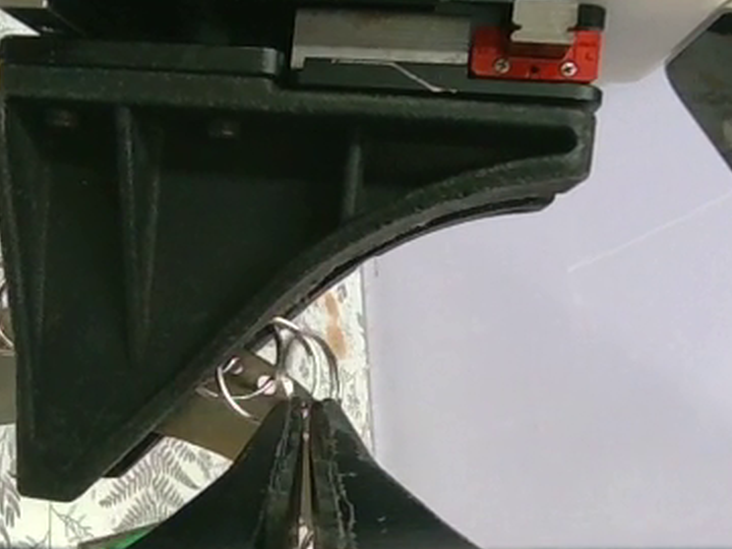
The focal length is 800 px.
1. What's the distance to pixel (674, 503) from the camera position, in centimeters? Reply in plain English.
From the viewpoint of this photo, pixel (674, 503) is 70.5 cm away.
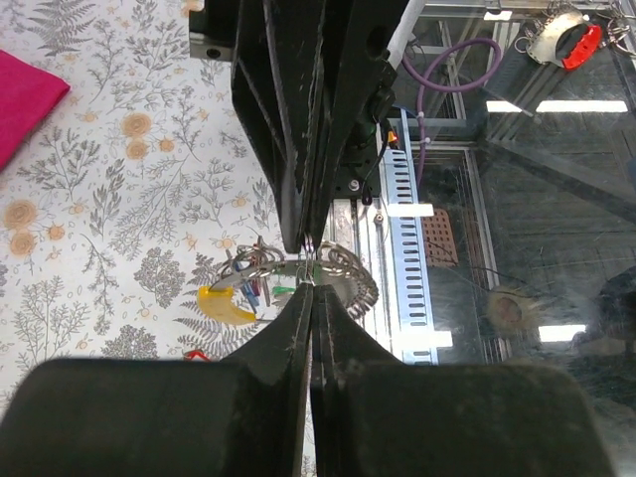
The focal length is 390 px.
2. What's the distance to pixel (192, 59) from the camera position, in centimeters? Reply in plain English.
From the viewpoint of this photo, pixel (192, 59) is 57.0 cm away.
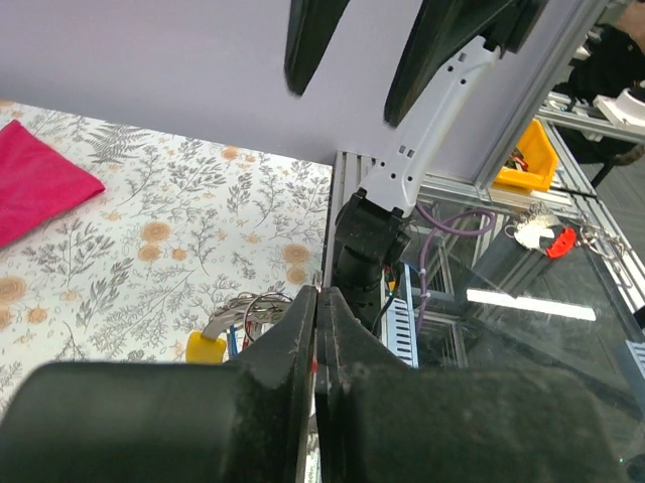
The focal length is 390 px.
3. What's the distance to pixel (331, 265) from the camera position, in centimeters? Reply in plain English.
From the viewpoint of this photo, pixel (331, 265) is 57.3 cm away.
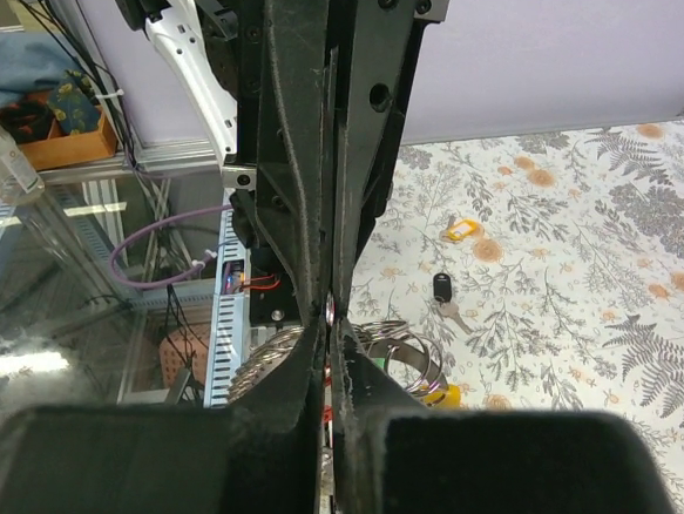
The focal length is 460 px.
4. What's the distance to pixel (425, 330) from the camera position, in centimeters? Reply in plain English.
From the viewpoint of this photo, pixel (425, 330) is 54.6 cm away.
